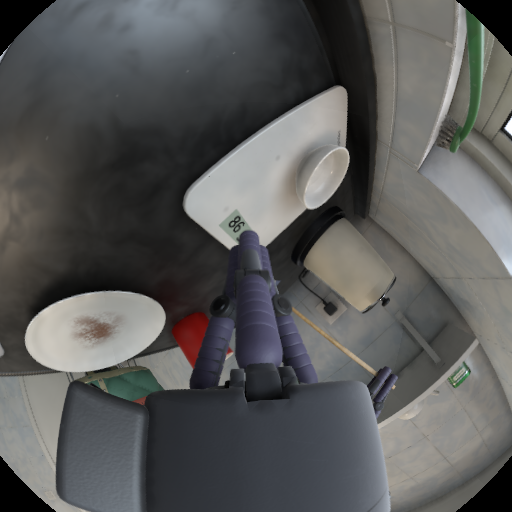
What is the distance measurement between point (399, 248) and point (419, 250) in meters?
0.11

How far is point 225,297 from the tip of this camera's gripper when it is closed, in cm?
3.9

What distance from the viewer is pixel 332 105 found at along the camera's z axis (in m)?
0.15

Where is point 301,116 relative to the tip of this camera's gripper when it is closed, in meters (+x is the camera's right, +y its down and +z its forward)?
(0.047, -0.129, 0.014)

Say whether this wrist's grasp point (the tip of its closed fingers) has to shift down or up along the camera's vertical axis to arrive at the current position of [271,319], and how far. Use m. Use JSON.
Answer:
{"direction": "down", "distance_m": 0.020}

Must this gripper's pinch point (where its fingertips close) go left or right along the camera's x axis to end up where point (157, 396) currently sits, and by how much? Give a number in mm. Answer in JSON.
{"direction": "left", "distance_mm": 21}

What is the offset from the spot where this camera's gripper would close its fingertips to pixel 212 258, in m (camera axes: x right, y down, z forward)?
(-0.053, 0.003, 0.122)

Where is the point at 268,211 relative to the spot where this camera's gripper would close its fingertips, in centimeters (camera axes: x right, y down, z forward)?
(1.9, -5.3, 9.6)

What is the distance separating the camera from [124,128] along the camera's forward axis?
3.30 inches

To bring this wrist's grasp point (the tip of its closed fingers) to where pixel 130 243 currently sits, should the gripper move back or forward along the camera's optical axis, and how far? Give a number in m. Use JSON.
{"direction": "forward", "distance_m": 0.018}

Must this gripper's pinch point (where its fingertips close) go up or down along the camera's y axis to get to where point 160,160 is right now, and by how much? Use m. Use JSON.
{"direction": "up", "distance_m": 0.069}

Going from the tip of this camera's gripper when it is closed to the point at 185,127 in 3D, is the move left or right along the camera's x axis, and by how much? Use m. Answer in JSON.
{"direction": "left", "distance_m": 0.045}

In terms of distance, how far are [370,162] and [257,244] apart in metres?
0.30

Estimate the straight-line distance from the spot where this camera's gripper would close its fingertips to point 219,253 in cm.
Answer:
13.3

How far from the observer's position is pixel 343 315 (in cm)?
60.4

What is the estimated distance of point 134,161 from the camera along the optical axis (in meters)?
0.10

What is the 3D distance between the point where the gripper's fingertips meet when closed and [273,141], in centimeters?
10.4

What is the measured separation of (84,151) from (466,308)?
0.80m

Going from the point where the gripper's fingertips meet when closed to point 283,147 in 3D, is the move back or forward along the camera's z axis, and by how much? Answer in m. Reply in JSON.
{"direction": "forward", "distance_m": 0.033}

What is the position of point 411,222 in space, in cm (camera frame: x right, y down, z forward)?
(36.0, -7.7, 34.8)
